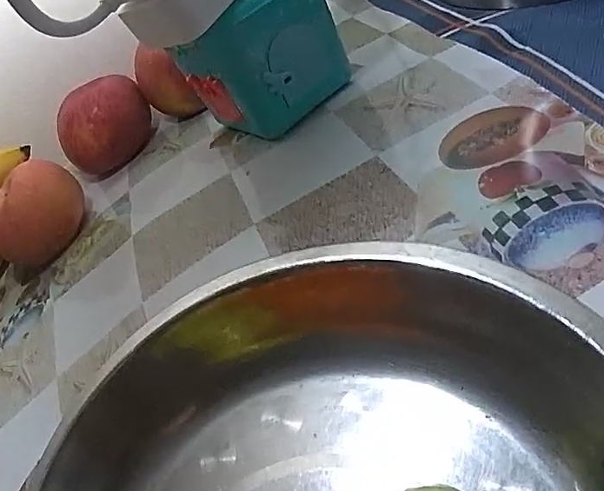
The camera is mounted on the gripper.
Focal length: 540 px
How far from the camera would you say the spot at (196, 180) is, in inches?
12.4in.
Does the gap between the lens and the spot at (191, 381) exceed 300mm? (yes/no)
No.
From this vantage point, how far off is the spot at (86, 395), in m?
0.189m.
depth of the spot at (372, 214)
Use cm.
22.6cm.
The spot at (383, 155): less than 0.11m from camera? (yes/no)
No.
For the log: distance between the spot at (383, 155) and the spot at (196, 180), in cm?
11.8cm.
